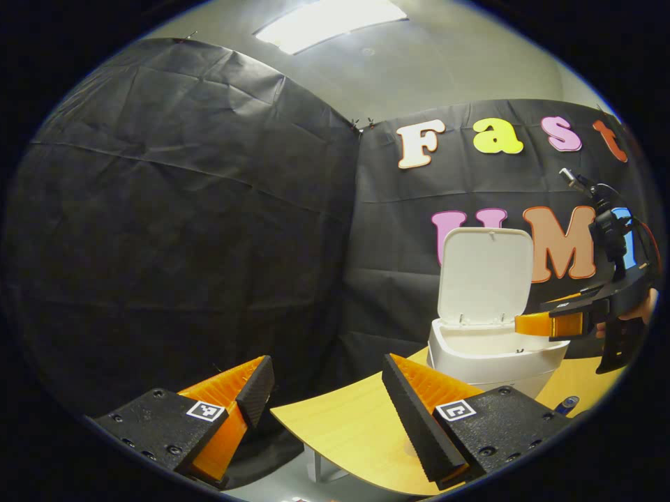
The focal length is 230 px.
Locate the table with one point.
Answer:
(345, 425)

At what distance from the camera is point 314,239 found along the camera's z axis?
33.11 inches

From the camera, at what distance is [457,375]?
0.697ft

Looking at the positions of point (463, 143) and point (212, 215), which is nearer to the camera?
point (212, 215)

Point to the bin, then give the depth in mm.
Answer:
(491, 359), 194 mm

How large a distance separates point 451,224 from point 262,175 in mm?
719

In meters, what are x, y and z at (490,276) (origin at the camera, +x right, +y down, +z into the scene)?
(0.282, 0.051, 0.325)

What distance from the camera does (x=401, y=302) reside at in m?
0.93

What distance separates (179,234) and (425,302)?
904 millimetres

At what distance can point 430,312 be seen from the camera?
0.83 m

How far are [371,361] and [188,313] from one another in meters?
0.92

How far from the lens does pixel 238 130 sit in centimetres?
49.9

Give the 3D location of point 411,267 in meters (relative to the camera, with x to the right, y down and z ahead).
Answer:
(0.329, 0.080, 0.907)

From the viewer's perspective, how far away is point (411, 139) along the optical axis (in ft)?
3.05

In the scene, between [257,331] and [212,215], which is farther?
[257,331]

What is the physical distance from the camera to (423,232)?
877 millimetres

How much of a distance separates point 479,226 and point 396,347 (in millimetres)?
706

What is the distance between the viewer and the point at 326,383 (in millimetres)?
1009

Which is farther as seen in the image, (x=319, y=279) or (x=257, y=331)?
(x=319, y=279)
